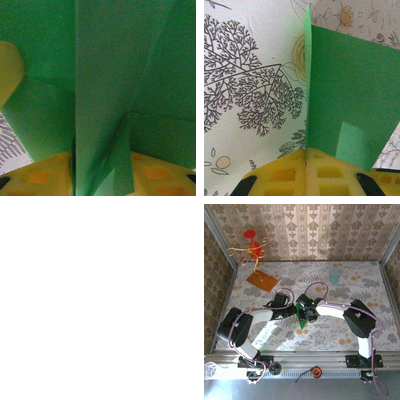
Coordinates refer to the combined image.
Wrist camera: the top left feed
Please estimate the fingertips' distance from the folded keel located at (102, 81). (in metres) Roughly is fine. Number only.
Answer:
0.05
